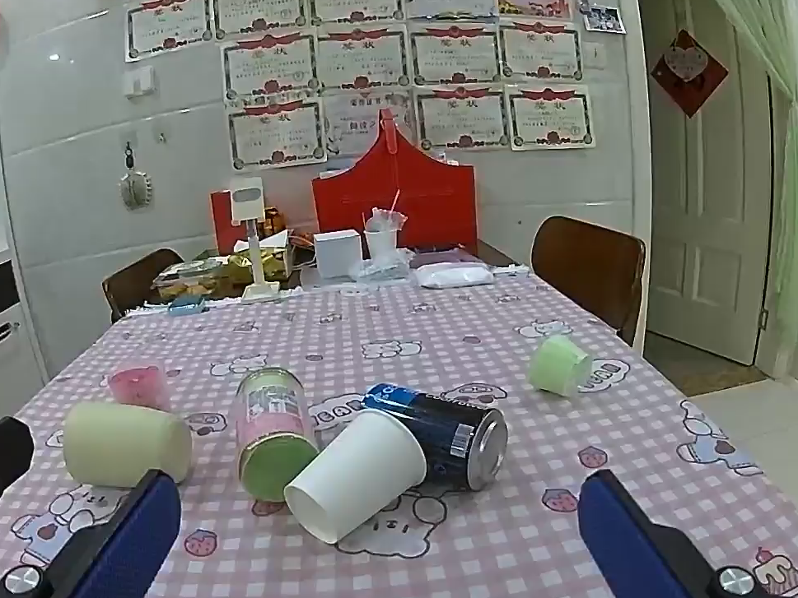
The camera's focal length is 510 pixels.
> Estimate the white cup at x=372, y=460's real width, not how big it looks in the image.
5.9 centimetres
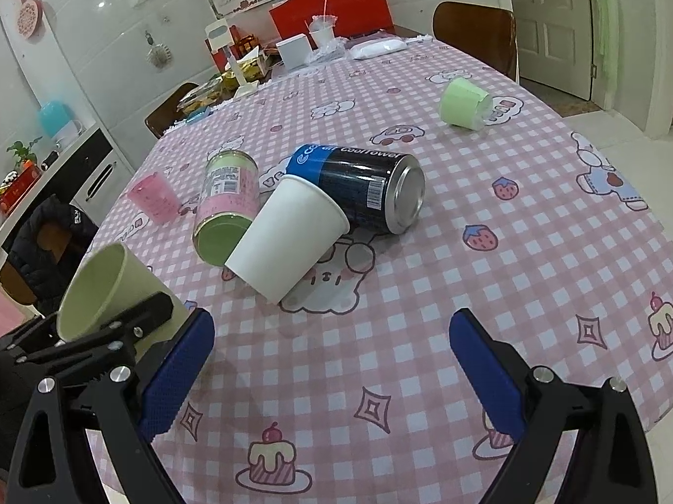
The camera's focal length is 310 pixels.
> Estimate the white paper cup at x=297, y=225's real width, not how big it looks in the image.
5.8 centimetres
